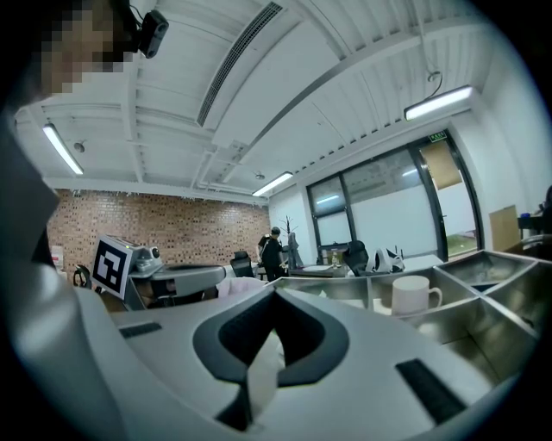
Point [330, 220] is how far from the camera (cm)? ~307 centimetres
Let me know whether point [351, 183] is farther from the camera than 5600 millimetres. no
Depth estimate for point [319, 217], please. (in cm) ~330 centimetres
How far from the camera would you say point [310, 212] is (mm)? ~3368 millimetres
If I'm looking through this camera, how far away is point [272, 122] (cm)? ~154 centimetres
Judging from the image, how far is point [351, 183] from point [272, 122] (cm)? ~219 centimetres
